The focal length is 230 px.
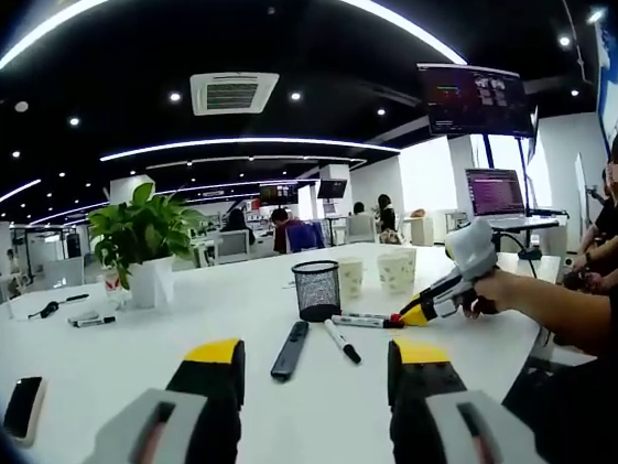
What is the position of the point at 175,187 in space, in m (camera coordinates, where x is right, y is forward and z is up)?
(-3.632, 5.539, 1.238)

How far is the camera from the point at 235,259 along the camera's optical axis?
112.99 inches

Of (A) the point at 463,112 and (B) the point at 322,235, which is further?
(B) the point at 322,235

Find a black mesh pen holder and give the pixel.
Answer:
(316, 290)

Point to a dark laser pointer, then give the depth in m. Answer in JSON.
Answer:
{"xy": [289, 349], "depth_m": 0.292}

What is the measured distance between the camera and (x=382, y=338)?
12.26 inches

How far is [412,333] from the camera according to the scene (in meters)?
0.308

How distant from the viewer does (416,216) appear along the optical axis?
15.514ft

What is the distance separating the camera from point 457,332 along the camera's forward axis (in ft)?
0.903

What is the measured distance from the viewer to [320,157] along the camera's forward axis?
5.596 meters

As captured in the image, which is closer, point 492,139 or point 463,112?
point 463,112

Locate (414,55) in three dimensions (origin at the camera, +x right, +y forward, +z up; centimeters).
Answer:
(136.1, 213.5, 230.5)

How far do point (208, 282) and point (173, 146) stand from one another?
12.882 ft

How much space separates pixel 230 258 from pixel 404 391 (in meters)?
2.976

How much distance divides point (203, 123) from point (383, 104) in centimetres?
321.1

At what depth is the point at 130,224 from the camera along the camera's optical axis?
0.455 meters

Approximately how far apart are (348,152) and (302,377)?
600.8 cm

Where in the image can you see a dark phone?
(23,407)

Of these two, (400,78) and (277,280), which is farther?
(400,78)

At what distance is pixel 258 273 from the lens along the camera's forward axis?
88.5 cm

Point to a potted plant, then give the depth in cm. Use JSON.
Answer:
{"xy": [141, 238], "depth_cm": 48.2}
